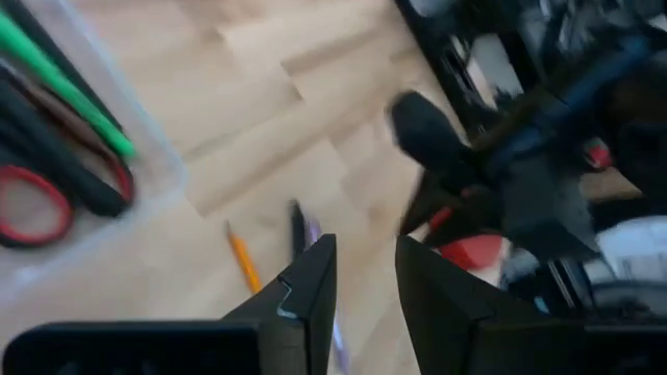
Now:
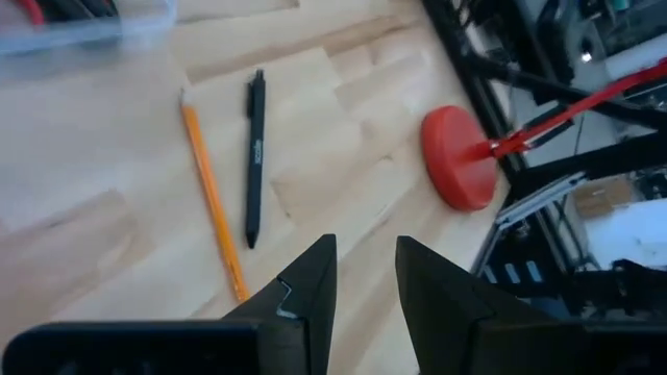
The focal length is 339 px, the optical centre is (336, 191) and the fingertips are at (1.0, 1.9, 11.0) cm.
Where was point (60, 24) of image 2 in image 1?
[108, 220]
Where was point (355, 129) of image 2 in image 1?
[363, 217]
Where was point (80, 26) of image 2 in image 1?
[122, 218]
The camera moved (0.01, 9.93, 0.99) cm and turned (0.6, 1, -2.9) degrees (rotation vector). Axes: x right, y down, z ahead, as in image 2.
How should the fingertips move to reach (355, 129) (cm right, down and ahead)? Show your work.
In image 1: (363, 217)
Lens distortion: small
Without the rotation = (363, 217) rotated by (-0.6, -1, 2.9) degrees = (356, 222)
Disparity in y = 222 - 129 = 93 px
Pixels from centre = 222 - 191 = 31 px
Depth = (focal length * move down - pixels from centre * move ahead) / disparity = (339 * 9.93 - 31 * 0.99) / 93 = (3366.27 - 30.69) / 93 = 3335.58 / 93 = 35.9 cm
Right of the camera = (x - centre x) * depth / focal length = (355 - 336) * 35.9 / 339 = 2.0 cm
Down from the camera = (y - centre y) * depth / focal length = (129 - 191) * 35.9 / 339 = -6.6 cm
From the fingertips = (right, down, depth) - fingertips = (2.0, -6.6, 35.9) - (1.0, 1.9, 11.0) = (1.0, -8.5, 24.9) cm
Between the fingers? no
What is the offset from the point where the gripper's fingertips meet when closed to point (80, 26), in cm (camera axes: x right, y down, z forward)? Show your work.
In image 1: (122, 218)
Lens distortion: small
Without the rotation = (122, 218) rotated by (-0.6, -1, 2.9) degrees = (112, 211)
Disparity in y = 211 - 26 = 185 px
Pixels from centre = 211 - 191 = 20 px
Depth = (focal length * move down - pixels from centre * move ahead) / disparity = (339 * 9.93 - 20 * 0.99) / 185 = (3366.27 - 19.8) / 185 = 3346.47 / 185 = 18.1 cm
Right of the camera: about -13.9 cm
Down from the camera: about -8.9 cm
From the fingertips = (right, down, depth) - fingertips = (-13.9, -8.9, 18.1) - (1.0, 1.9, 11.0) = (-14.9, -10.8, 7.1) cm
Between the fingers? no
